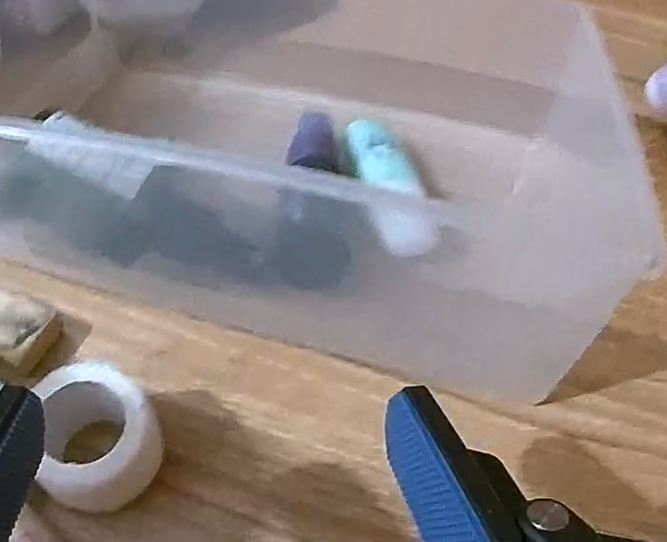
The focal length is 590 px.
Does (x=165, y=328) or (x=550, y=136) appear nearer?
(x=165, y=328)

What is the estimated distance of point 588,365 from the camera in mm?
200

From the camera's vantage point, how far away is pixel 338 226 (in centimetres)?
14.7

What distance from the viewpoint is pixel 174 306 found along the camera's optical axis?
201 mm

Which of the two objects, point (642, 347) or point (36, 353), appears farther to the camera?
point (642, 347)

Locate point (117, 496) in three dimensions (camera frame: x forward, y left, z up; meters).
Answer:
(0.144, 0.056, -0.062)

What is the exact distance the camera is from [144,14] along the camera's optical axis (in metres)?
0.283

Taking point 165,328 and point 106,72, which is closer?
point 165,328

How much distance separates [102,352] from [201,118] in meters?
0.137

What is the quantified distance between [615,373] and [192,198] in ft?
0.526

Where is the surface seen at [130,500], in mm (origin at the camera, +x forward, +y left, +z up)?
(152, 55, -66)

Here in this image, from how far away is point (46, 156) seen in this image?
152 millimetres

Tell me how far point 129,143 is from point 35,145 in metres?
0.031

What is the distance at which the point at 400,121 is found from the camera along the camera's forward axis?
287 mm

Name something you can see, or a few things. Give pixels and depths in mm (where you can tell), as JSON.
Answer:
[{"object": "purple tube", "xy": [310, 141], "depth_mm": 226}, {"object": "white tape roll", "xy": [98, 447]}, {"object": "clear plastic bin", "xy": [556, 303]}, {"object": "wooden tabletop", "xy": [318, 532], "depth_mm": 156}, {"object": "light blue tube", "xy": [380, 160], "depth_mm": 236}]

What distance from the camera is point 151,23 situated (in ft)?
0.939

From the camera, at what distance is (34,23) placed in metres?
0.238

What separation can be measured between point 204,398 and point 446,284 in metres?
0.084
